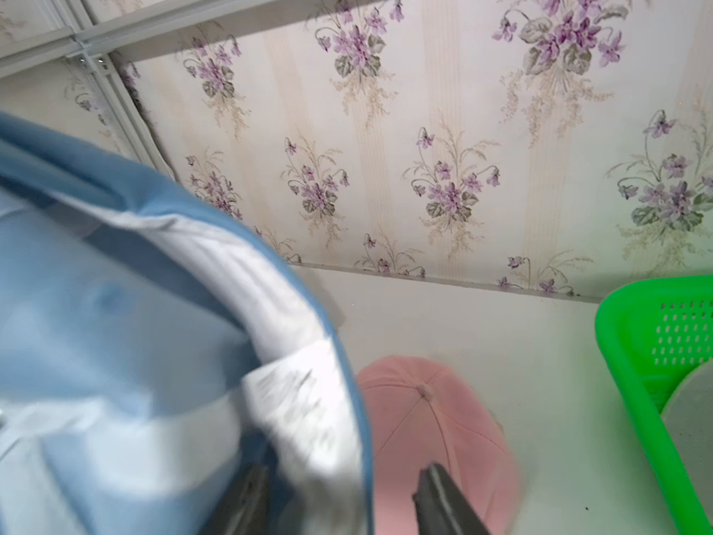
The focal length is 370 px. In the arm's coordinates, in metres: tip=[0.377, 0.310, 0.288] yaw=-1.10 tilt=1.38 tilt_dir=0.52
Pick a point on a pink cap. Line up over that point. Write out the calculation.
Pink cap: pixel (428, 419)
Spot straight below the gripper: (337, 483)
Error right in the picture ≈ 0.029 m
Error up in the picture ≈ 0.119 m
Picture right, in the arm's axes = (cos(yaw), sin(yaw)) = (cos(-1.10), sin(-1.10)) = (0.454, -0.891)
Picture up, in the arm's axes = (-sin(yaw), cos(yaw)) = (0.891, 0.454)
Move = error right × picture right + error up × picture up = 0.029 × (0.454, -0.891) + 0.119 × (0.891, 0.454) = (0.119, 0.028) m
New position = tip + move = (0.377, 0.310) + (0.119, 0.028) = (0.496, 0.338) m
Distance to move = √(0.119² + 0.028²) = 0.122 m
Lined up to begin with (within 0.02 m)? 0.122 ≥ 0.02, so no
